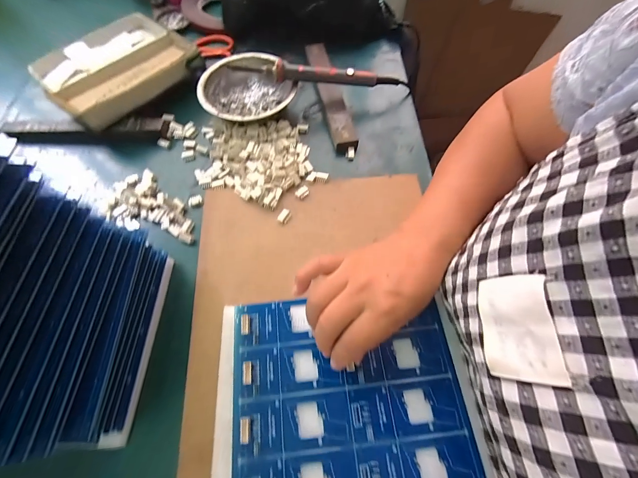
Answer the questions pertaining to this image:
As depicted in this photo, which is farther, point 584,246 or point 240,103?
point 240,103

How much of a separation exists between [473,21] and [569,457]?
2.885 ft

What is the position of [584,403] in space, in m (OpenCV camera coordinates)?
(0.128, 0.080, 0.139)

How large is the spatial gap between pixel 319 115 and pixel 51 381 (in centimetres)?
39.4

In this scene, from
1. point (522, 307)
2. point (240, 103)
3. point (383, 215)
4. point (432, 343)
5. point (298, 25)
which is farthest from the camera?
point (298, 25)

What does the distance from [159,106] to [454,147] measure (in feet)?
1.272

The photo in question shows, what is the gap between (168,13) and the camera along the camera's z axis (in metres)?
0.493

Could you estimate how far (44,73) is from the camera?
427 mm

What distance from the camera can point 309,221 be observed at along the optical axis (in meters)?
0.335

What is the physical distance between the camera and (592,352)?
0.140m

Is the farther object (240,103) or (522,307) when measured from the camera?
(240,103)

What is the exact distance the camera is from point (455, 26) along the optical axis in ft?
2.318

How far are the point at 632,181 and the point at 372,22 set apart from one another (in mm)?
456

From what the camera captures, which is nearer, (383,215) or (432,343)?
(432,343)

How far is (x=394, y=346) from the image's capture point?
261 millimetres

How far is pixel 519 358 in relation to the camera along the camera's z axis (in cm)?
16.2

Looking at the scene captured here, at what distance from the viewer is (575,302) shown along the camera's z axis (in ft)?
0.491

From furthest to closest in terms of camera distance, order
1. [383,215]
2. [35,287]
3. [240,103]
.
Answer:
[240,103] → [383,215] → [35,287]

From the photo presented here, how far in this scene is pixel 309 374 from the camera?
0.250 metres

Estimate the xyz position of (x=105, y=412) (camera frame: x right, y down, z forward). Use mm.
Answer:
(-171, 139, 229)

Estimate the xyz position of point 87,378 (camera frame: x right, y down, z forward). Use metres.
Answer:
(-0.173, 0.105, 0.214)

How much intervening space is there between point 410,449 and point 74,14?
0.845 meters

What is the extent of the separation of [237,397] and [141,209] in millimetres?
235
